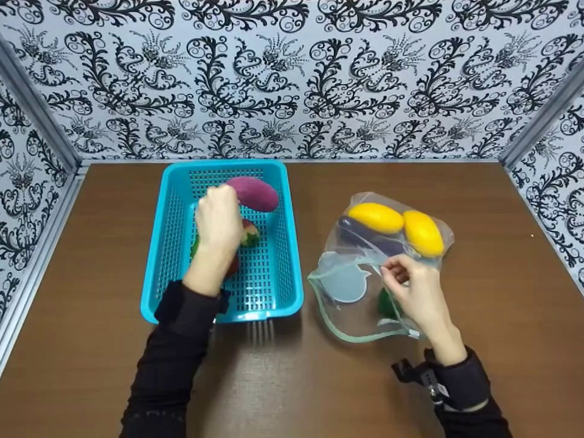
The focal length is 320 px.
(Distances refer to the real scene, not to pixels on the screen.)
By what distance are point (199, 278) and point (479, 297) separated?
23.05 inches

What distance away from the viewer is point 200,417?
0.500 metres

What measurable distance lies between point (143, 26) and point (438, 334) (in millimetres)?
694

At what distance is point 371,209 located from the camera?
28.00 inches

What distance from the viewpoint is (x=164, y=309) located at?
375 millimetres

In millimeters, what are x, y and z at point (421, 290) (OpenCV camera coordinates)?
(171, 95, 437)

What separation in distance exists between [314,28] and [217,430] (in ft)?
2.305

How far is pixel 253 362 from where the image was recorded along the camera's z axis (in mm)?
562

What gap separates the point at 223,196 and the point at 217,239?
0.184ft

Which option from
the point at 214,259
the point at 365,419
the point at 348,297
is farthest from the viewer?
the point at 348,297

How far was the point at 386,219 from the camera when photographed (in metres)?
0.705

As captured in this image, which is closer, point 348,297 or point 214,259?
point 214,259

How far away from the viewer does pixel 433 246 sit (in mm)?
679

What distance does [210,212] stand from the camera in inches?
15.72

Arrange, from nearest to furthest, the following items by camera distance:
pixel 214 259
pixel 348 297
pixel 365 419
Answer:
pixel 214 259
pixel 365 419
pixel 348 297

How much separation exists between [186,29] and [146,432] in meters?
0.628

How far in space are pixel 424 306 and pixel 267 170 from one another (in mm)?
423

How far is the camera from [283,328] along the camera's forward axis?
59.9cm

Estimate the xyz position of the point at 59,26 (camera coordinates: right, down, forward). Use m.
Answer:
(-0.431, -0.358, 0.557)

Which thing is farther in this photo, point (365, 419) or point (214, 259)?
point (365, 419)

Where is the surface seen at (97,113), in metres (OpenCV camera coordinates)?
(-0.464, -0.250, 0.722)

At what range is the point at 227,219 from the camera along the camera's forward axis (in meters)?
0.401
